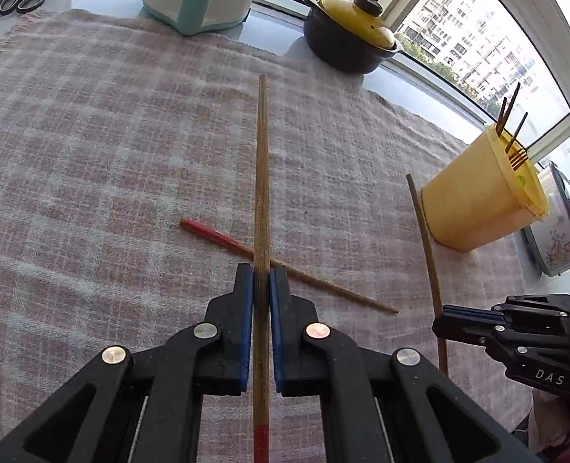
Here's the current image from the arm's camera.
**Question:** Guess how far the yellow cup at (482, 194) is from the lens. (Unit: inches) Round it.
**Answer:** About 11 in.

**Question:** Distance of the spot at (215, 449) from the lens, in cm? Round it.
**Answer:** About 16 cm.

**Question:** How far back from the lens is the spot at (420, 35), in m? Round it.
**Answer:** About 0.51 m.

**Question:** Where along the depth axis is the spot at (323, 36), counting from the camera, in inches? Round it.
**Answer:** About 15 in.

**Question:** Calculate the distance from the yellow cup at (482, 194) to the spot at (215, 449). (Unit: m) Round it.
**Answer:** About 0.35 m.

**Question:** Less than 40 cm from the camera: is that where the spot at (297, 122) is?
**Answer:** Yes.

